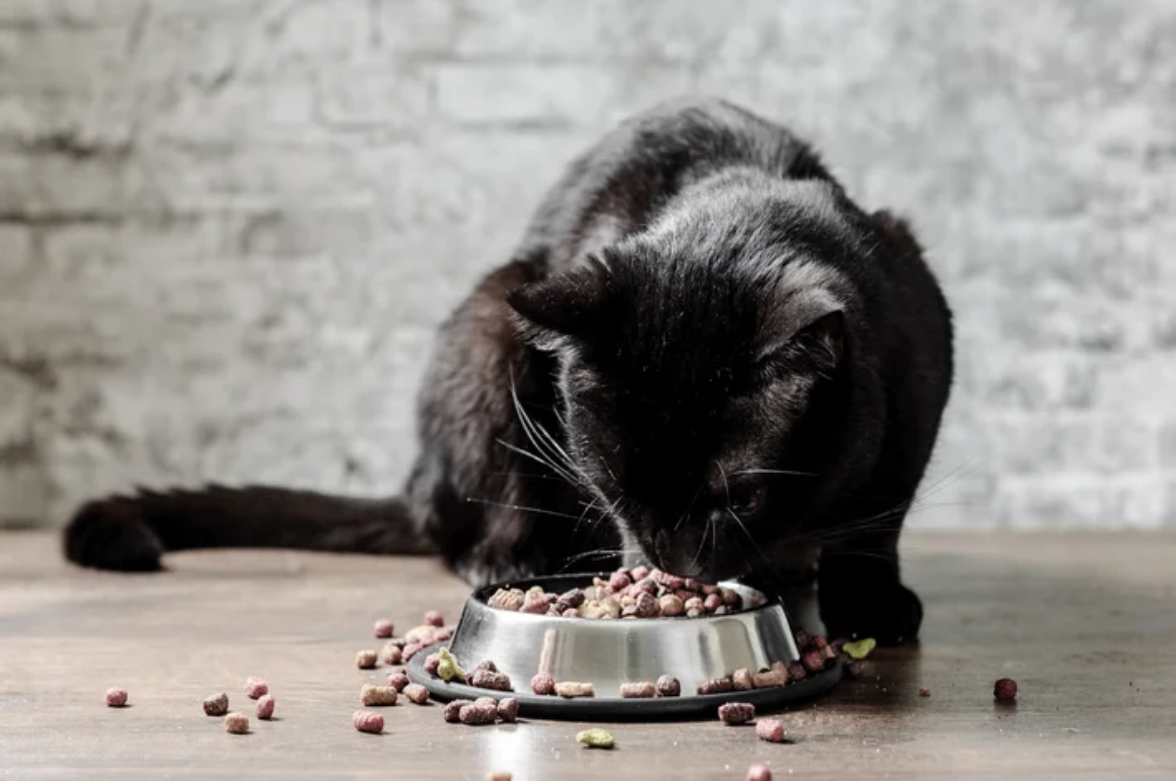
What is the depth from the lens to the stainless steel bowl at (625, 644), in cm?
58.5
